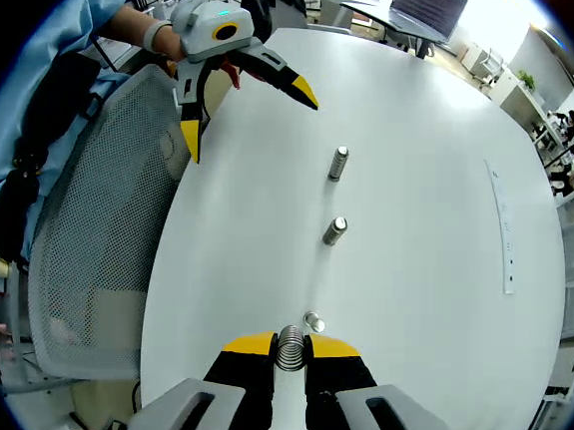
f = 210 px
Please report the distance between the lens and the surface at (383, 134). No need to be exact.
12 inches
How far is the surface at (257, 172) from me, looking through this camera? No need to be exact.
11 inches
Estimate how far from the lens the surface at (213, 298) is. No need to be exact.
9 inches
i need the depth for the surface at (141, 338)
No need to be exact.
8 inches
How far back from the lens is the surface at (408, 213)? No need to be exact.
10 inches
